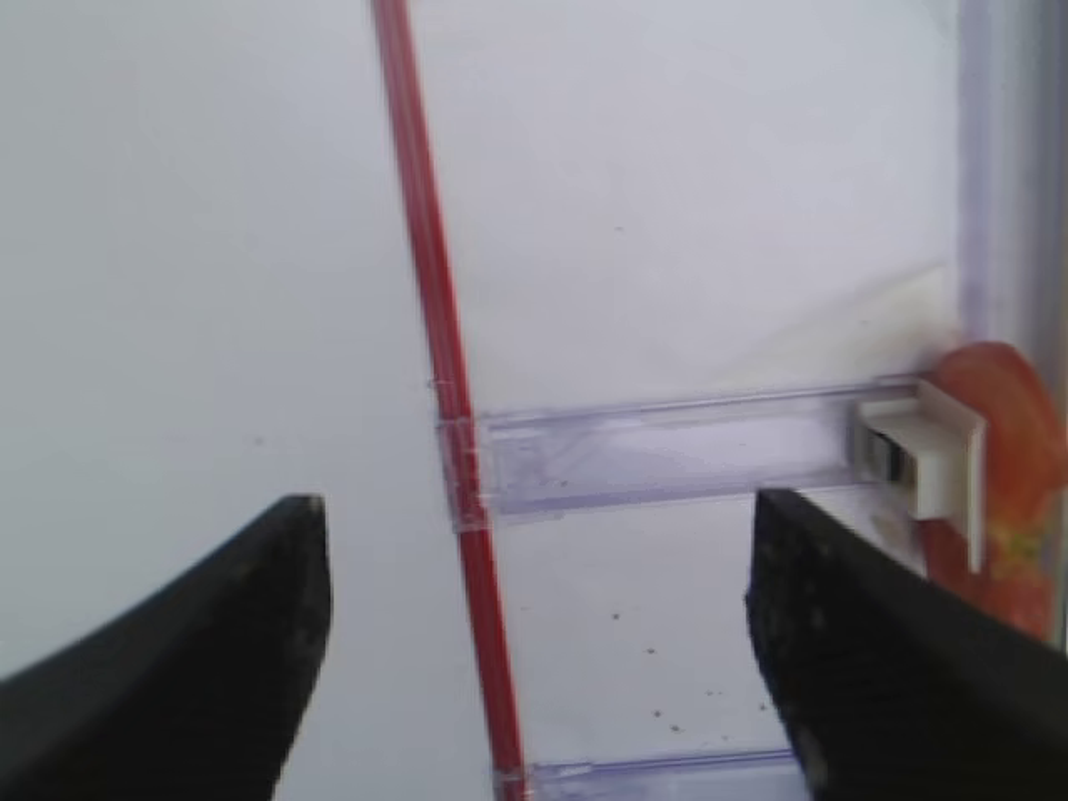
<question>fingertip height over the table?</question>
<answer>5.6 inches</answer>
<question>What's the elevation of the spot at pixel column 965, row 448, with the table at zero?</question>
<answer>1.8 inches</answer>
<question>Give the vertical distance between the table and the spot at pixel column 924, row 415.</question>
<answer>0.7 inches</answer>
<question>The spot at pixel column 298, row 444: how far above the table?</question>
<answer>0.0 inches</answer>
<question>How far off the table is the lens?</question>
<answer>9.9 inches</answer>
